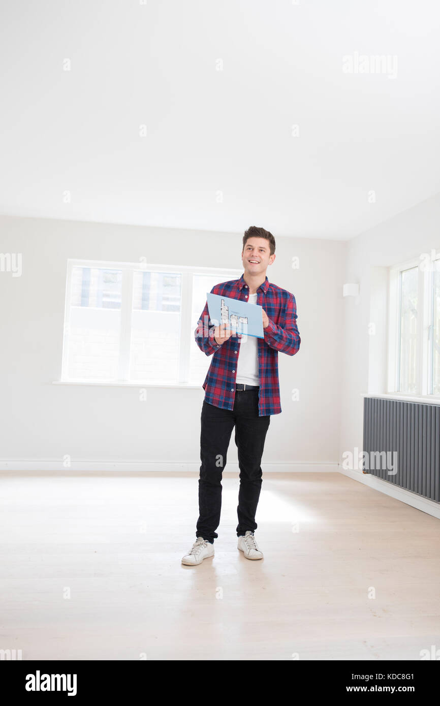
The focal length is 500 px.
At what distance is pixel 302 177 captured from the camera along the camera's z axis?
360 centimetres

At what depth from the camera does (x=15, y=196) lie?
14.1 feet

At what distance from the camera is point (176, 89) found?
259 cm

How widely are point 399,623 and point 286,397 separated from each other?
3346 mm

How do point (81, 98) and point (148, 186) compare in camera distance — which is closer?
point (81, 98)

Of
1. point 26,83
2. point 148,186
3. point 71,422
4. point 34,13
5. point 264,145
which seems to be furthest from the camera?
point 71,422

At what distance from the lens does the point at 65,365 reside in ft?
16.3

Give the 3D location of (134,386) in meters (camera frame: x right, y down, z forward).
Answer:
(-0.84, 0.33, 4.92)

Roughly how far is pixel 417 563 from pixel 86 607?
1.65m

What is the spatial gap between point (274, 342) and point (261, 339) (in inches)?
4.5

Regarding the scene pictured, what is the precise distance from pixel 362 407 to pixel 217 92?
321cm

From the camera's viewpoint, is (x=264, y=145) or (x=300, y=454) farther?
(x=300, y=454)

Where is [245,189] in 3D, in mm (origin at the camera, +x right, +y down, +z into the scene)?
(196, -1272, 3887)

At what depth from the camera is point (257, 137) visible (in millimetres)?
3053

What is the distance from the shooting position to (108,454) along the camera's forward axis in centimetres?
489

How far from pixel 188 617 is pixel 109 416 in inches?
127

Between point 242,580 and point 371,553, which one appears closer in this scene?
point 242,580

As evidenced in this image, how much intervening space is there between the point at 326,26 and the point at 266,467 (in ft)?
12.8

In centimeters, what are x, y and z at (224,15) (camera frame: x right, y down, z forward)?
(2, -138, 204)

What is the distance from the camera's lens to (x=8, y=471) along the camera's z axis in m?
4.68

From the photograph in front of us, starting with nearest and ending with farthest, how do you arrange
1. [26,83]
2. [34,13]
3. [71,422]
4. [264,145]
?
[34,13], [26,83], [264,145], [71,422]

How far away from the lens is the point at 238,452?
2.46 metres

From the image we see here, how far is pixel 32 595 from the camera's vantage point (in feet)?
6.61
